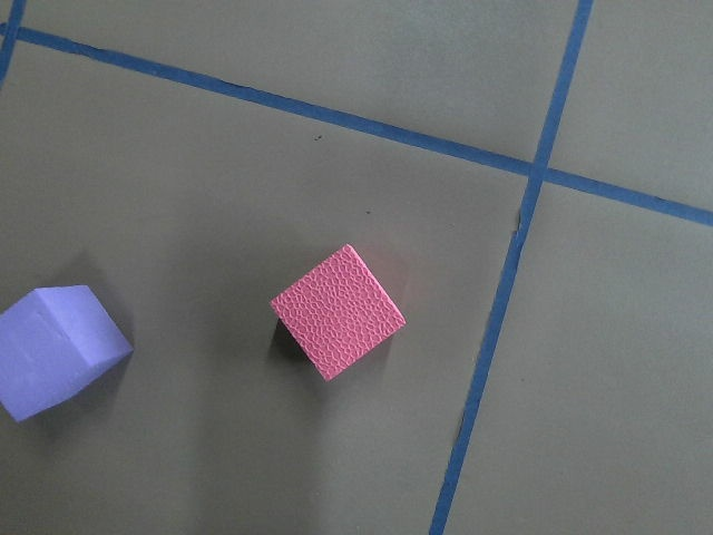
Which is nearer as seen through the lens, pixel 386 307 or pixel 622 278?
pixel 386 307

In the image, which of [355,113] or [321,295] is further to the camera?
[355,113]

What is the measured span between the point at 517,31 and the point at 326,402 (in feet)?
0.978

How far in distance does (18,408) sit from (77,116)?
0.207 meters

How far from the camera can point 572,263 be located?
14.41 inches

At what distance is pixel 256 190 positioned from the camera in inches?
14.67

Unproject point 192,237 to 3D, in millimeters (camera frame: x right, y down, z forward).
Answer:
(-120, -20, 374)

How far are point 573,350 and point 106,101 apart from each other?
38.2 cm

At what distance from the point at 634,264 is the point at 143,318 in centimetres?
35.5

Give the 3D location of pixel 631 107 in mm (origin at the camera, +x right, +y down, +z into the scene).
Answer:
(193, -112, 364)

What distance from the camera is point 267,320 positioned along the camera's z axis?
0.373 meters

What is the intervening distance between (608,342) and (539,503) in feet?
0.409

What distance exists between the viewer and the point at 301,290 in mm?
311

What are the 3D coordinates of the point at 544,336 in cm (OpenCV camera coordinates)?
(13.3, 5.0, 36.7)

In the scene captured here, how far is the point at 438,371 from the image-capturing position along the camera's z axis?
14.52 inches

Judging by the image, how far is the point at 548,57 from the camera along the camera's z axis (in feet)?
1.199

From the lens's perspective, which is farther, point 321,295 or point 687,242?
point 687,242

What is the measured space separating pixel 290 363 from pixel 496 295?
156 millimetres

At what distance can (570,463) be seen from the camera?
366 mm

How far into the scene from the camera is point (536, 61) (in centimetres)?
36.6

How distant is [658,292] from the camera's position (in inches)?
14.33
